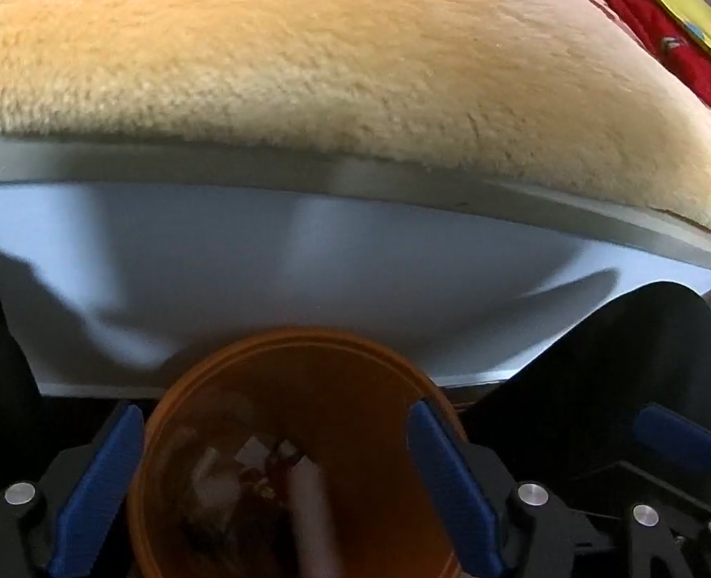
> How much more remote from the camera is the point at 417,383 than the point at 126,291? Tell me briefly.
10.6 cm more distance.
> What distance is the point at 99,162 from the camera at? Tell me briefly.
Estimated at 10.6 cm.
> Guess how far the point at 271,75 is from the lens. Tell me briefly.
About 9.2 cm.
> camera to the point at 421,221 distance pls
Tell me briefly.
Approximately 20.1 cm.
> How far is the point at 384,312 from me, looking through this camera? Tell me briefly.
Roughly 29.6 cm.
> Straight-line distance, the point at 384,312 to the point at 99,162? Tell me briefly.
Roughly 21.7 cm.
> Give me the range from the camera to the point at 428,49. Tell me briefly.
I'd estimate 10.1 cm.
